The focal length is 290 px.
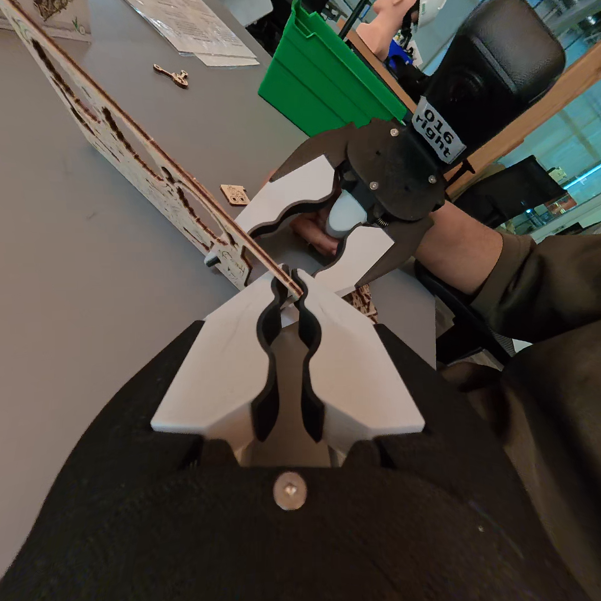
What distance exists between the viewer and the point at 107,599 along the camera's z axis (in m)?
0.039

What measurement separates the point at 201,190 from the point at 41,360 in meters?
0.095

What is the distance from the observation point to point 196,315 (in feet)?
0.556

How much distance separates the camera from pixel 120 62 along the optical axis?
9.70 inches

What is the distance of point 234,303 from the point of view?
4.06 inches

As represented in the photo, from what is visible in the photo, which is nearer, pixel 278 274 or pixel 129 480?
pixel 129 480

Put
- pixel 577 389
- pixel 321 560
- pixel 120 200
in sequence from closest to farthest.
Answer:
1. pixel 321 560
2. pixel 120 200
3. pixel 577 389

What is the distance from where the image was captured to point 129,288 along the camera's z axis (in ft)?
0.503

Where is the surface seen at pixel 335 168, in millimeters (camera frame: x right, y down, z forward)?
(23, -87, 187)

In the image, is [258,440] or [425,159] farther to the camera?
[425,159]

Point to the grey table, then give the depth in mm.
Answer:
[45, 286], 129 mm

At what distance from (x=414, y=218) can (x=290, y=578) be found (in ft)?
0.616

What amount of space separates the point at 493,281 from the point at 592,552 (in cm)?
27.3

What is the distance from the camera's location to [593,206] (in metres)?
3.019

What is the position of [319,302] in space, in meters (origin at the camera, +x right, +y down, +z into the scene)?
(0.007, 0.000, 0.106)

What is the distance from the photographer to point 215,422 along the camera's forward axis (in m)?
0.065

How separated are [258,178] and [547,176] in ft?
7.912

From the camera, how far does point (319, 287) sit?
0.114 meters
